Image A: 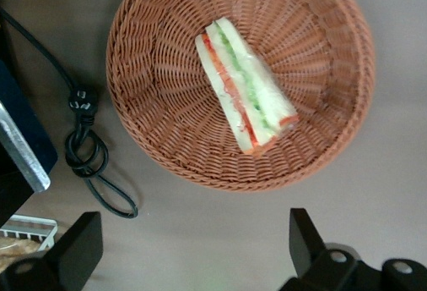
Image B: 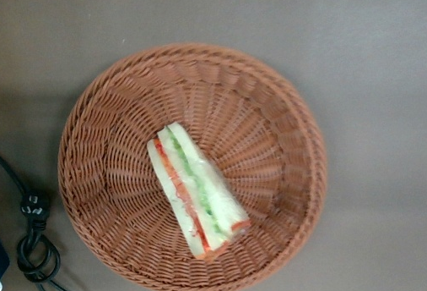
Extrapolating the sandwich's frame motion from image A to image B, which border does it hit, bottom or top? Bottom
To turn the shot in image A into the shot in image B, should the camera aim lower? No
